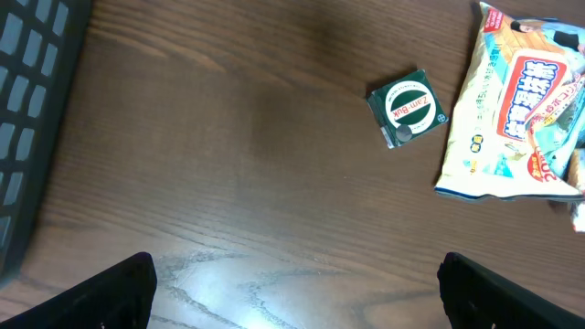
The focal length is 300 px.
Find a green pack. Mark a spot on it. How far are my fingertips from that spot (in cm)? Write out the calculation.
Where the fingertips would meet: pixel (292, 270), depth ≈ 9.5 cm
Green pack: pixel (405, 105), depth ≈ 30.2 cm
Ahead = object depth - fingertip depth = 30.2 - 9.5 = 20.7 cm
Right of the fingertips ≈ 11.3 cm
Down from the fingertips ≈ -9.4 cm
Straight-line distance = sqrt(ahead^2 + right^2 + down^2) = sqrt(20.7^2 + 11.3^2 + (-9.4)^2) = 25.4 cm
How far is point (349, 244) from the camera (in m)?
0.31
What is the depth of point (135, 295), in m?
0.09
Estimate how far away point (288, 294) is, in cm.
30.2
